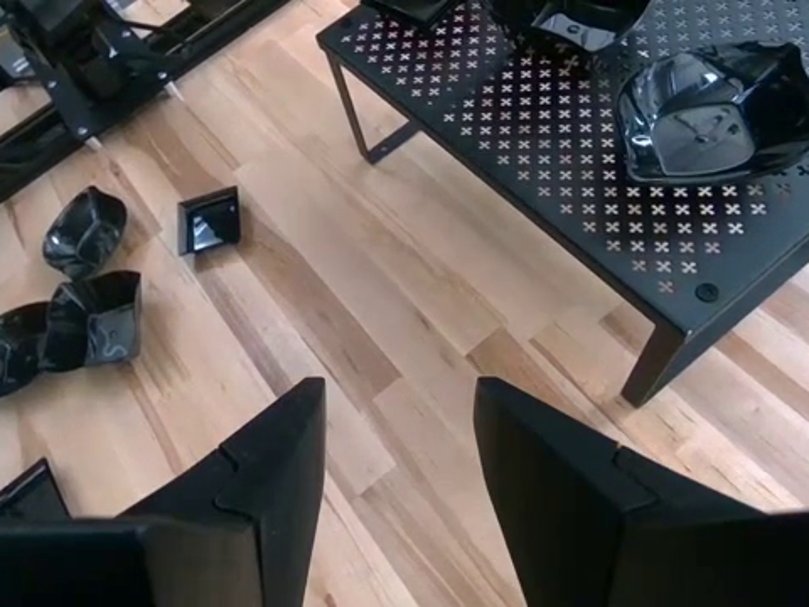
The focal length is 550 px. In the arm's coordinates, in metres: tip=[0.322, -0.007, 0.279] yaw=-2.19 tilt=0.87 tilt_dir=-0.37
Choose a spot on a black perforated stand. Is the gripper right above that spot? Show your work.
Black perforated stand: pixel (695, 250)
Going straight down, the gripper lands at: (500, 527)
Error right in the image: about 0.116 m
Error up in the image: about 0.113 m
Image right, in the arm's axes = (cos(yaw), sin(yaw)) = (cos(-2.19), sin(-2.19)) = (-0.580, -0.814)
Image up, in the arm's axes = (-sin(yaw), cos(yaw)) = (0.814, -0.580)
Move = error right * image right + error up * image up = 0.116 * (-0.580, -0.814) + 0.113 * (0.814, -0.580) = (0.025, -0.160) m
New position = tip + move = (0.322, -0.007) + (0.025, -0.160) = (0.347, -0.167) m
Distance to move = sqrt(0.025^2 + (-0.160)^2) = 0.162 m
Lined up (within 0.02 m)? 0.162 >= 0.02, so no
